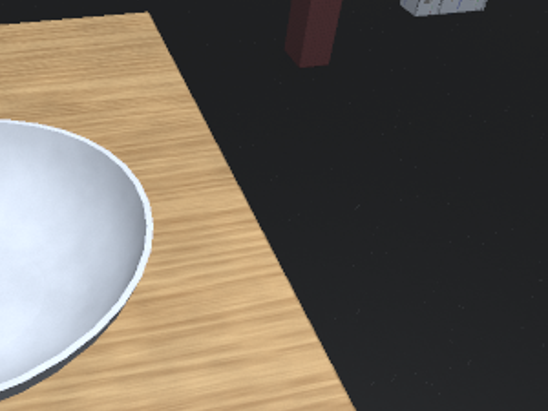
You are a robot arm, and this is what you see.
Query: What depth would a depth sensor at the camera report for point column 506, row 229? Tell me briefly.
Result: Depth: 4.9 ft.
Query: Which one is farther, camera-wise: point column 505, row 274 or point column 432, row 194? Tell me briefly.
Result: Point column 432, row 194, by depth.
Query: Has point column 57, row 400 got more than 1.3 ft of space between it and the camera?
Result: no
